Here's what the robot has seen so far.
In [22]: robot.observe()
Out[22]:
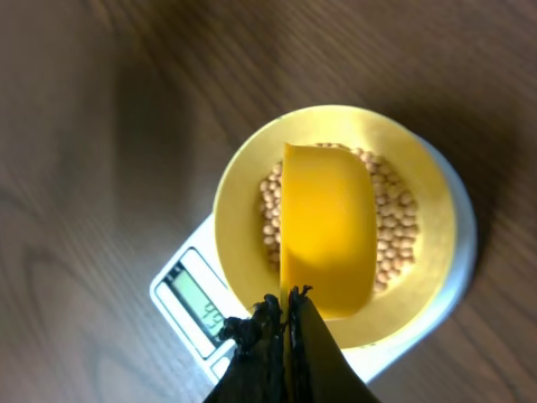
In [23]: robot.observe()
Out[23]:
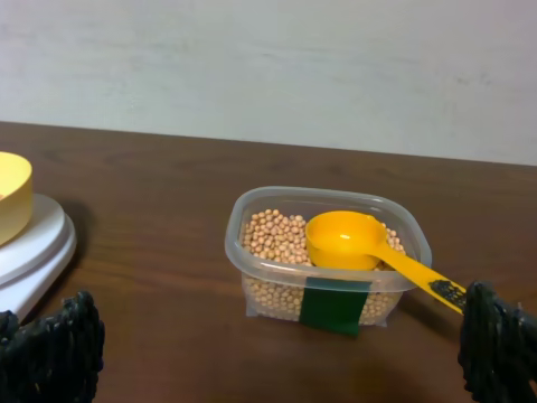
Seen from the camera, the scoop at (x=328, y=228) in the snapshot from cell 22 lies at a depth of 11.4 centimeters.
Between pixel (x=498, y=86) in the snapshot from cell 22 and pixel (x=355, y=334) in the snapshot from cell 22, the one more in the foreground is pixel (x=355, y=334) in the snapshot from cell 22.
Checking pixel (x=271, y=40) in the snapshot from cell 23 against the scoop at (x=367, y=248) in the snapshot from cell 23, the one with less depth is the scoop at (x=367, y=248) in the snapshot from cell 23.
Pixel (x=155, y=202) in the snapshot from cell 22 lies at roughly 30.6 centimeters from the camera.
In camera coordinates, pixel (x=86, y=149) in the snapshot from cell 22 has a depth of 33.4 centimeters.
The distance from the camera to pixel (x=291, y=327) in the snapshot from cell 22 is 8.1 centimeters.
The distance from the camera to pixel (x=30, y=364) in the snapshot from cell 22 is 34.6 centimeters.
